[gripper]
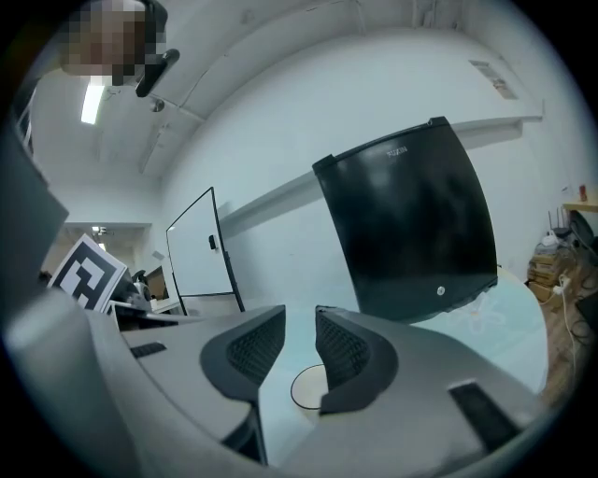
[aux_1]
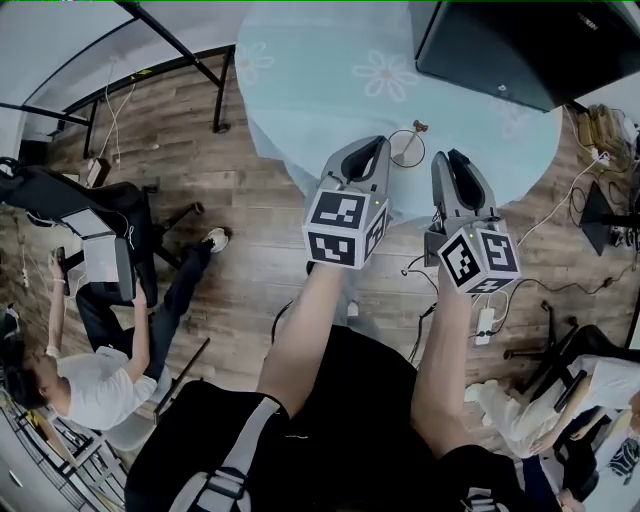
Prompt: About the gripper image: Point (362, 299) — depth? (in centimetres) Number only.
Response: 32.6

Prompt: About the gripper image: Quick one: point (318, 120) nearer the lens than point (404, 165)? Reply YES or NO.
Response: NO

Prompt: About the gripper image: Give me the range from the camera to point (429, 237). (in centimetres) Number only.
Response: 25.2

